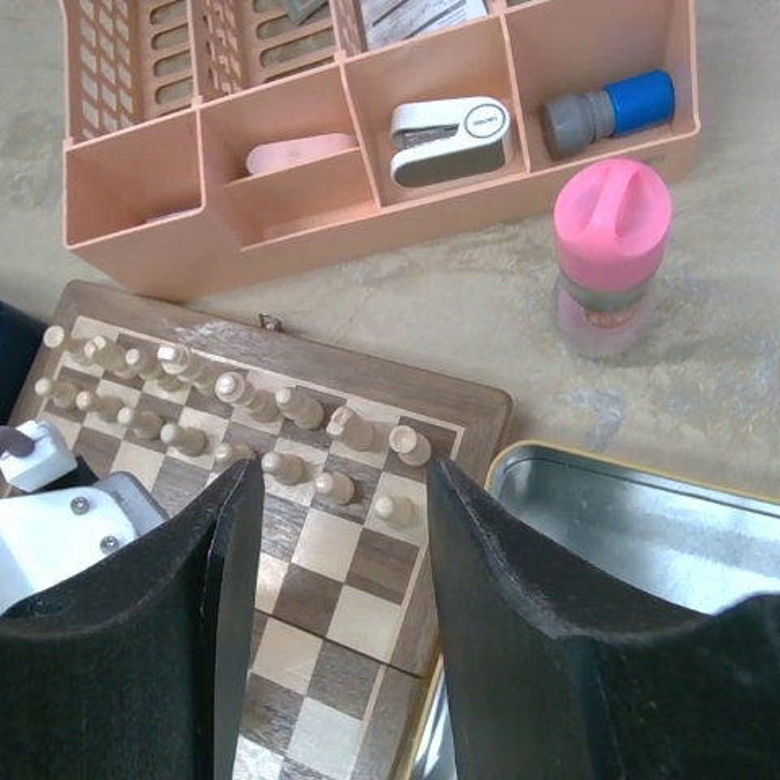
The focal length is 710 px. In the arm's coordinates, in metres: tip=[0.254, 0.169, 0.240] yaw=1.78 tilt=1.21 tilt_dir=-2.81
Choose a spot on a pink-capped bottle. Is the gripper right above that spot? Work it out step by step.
Pink-capped bottle: pixel (613, 210)
Where the gripper would land: (484, 556)
Gap right in the picture ≈ 0.068 m
Gap up in the picture ≈ 0.107 m
Picture right, in the arm's axes = (cos(yaw), sin(yaw)) = (cos(1.78), sin(1.78)) = (-0.208, 0.978)
Picture up, in the arm's axes = (-sin(yaw), cos(yaw)) = (-0.978, -0.208)
Move = gap right × picture right + gap up × picture up = 0.068 × (-0.208, 0.978) + 0.107 × (-0.978, -0.208) = (-0.119, 0.044) m
New position = tip + move = (0.254, 0.169) + (-0.119, 0.044) = (0.135, 0.213) m
Length of the move = √((-0.119)² + 0.044²) = 0.127 m
Lined up (within 0.02 m)? 0.127 ≥ 0.02, so no
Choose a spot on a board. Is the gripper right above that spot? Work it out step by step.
Board: pixel (345, 626)
Where the gripper would land: (484, 556)
Gap right in the picture ≈ -0.066 m
Gap up in the picture ≈ -0.034 m
Picture right, in the arm's axes = (cos(yaw), sin(yaw)) = (cos(1.78), sin(1.78)) = (-0.208, 0.978)
Picture up, in the arm's axes = (-sin(yaw), cos(yaw)) = (-0.978, -0.208)
Move = gap right × picture right + gap up × picture up = -0.066 × (-0.208, 0.978) + (-0.034) × (-0.978, -0.208) = (0.047, -0.057) m
New position = tip + move = (0.254, 0.169) + (0.047, -0.057) = (0.301, 0.112) m
Length of the move = √(0.047² + (-0.057)²) = 0.074 m
Lined up (within 0.02 m)? 0.074 ≥ 0.02, so no
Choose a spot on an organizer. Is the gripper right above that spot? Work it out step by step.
Organizer: pixel (202, 80)
Where the gripper would land: (484, 556)
Gap right in the picture ≈ -0.126 m
Gap up in the picture ≈ 0.250 m
Picture right, in the arm's axes = (cos(yaw), sin(yaw)) = (cos(1.78), sin(1.78)) = (-0.208, 0.978)
Picture up, in the arm's axes = (-sin(yaw), cos(yaw)) = (-0.978, -0.208)
Move = gap right × picture right + gap up × picture up = -0.126 × (-0.208, 0.978) + 0.250 × (-0.978, -0.208) = (-0.218, -0.175) m
New position = tip + move = (0.254, 0.169) + (-0.218, -0.175) = (0.036, -0.006) m
Length of the move = √((-0.218)² + (-0.175)²) = 0.280 m
Lined up (within 0.02 m)? 0.280 ≥ 0.02, so no
